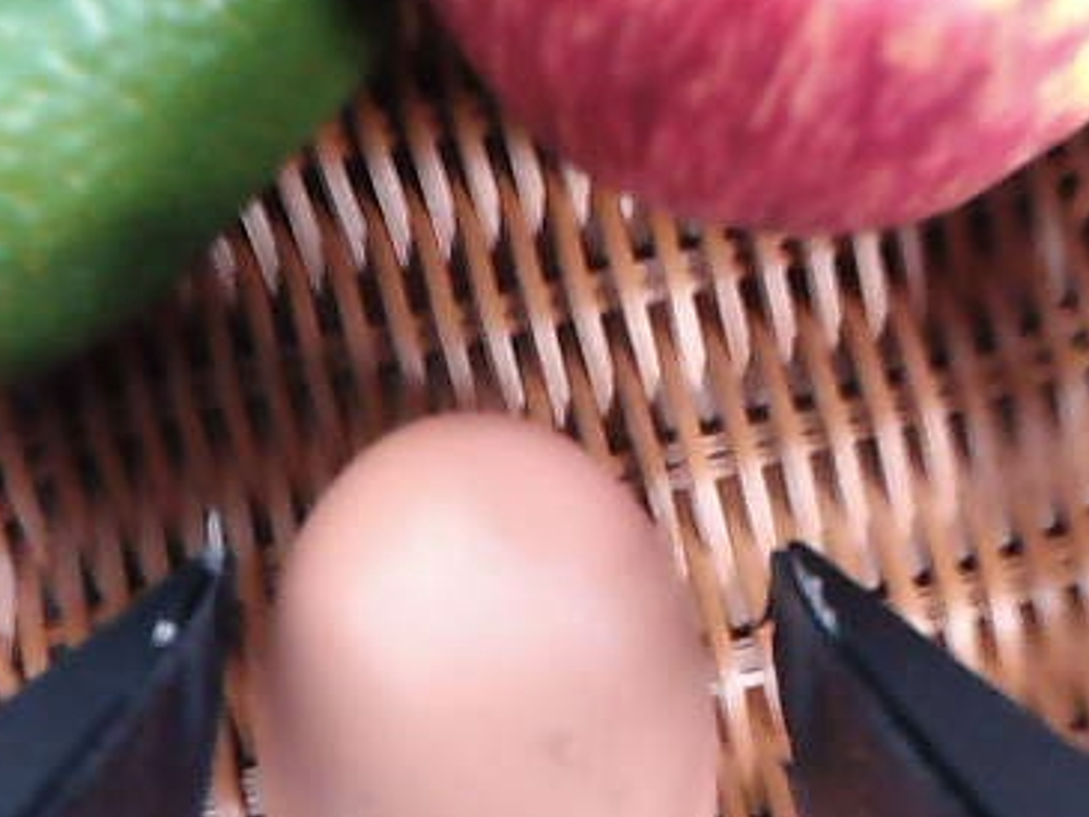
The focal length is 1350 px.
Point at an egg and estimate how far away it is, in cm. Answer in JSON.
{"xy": [487, 720], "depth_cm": 11.7}
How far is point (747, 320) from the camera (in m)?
0.154
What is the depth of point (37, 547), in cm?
15.8
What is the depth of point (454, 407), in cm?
15.5
